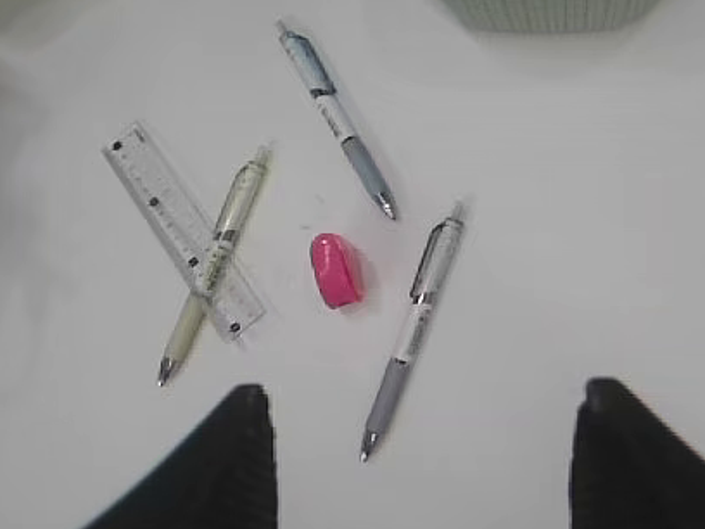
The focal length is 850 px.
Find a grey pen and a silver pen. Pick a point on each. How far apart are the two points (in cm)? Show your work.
Grey pen: pixel (306, 61), depth ≈ 51.6 cm
Silver pen: pixel (441, 251), depth ≈ 46.9 cm
Difference across the image ≈ 14.0 cm
Depth difference = 51.6 − 46.9 = 4.7 cm
Straight-line distance = √(difference across the image² + depth difference²) = √(14.0² + 4.7²) = 14.8 cm
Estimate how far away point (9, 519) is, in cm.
48.6
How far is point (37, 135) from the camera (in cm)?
54.8
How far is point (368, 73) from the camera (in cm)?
51.6
